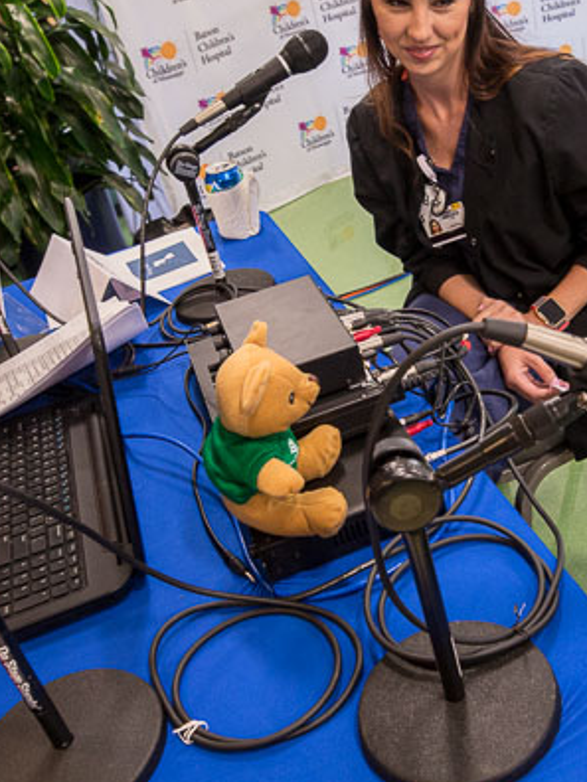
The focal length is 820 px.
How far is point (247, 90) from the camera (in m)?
1.262
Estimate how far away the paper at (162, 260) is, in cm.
179.6
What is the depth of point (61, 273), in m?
1.627
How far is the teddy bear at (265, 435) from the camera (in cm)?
89.8
